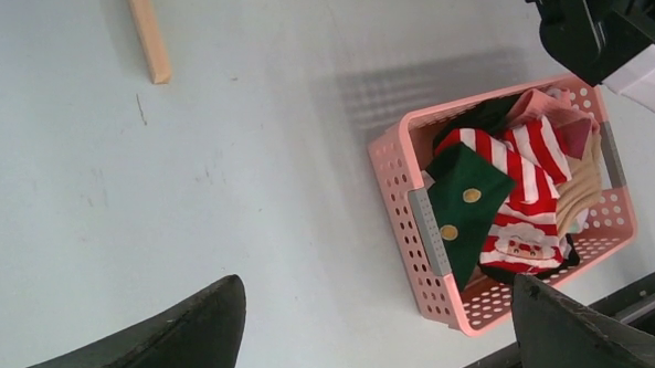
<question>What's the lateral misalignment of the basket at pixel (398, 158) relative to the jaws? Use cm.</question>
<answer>right by 1.7 cm</answer>
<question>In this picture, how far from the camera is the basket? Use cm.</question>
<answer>43.6 cm</answer>
